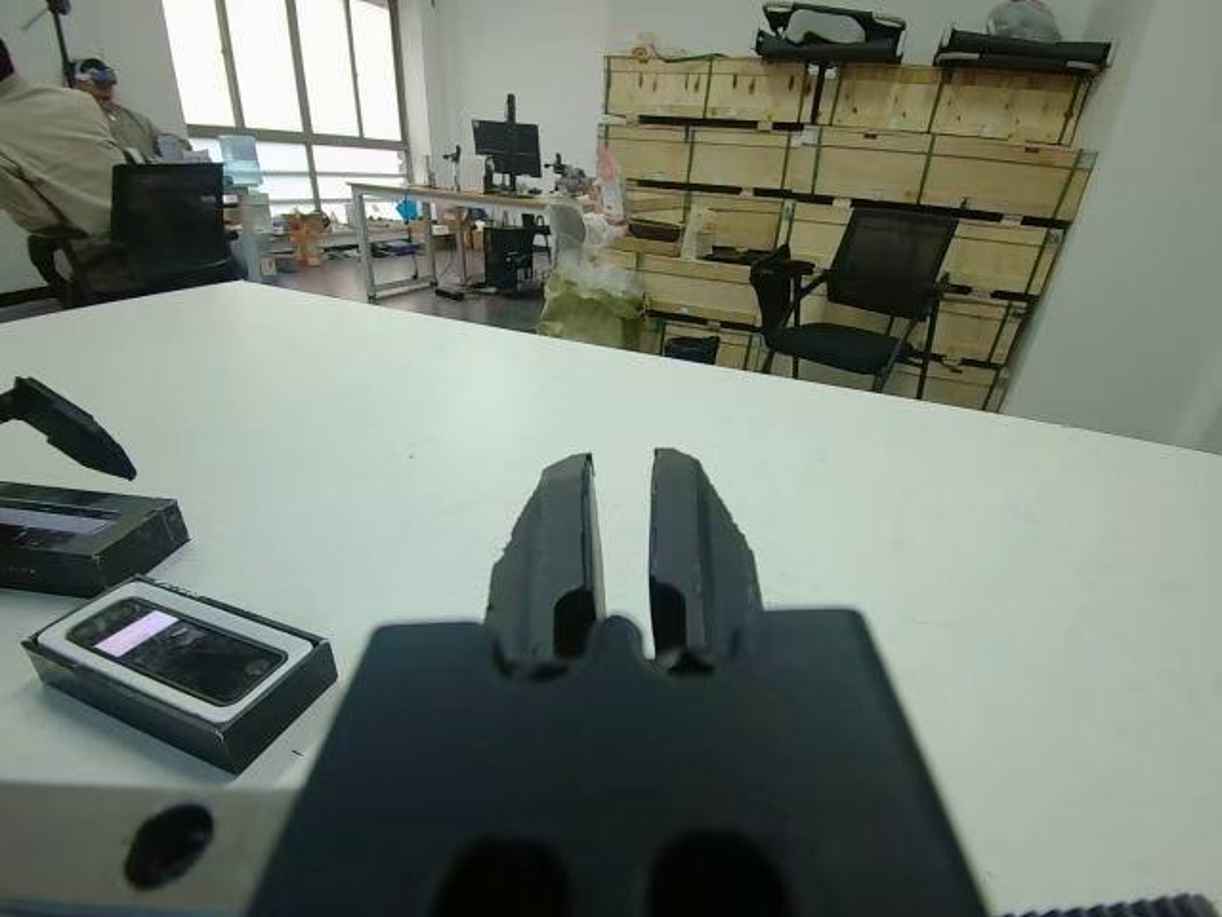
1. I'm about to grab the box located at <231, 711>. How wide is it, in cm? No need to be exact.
5 cm
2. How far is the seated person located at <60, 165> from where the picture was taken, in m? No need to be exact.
1.76 m
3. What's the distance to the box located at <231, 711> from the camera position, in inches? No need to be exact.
8 in
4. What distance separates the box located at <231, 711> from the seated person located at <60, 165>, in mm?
2600 mm
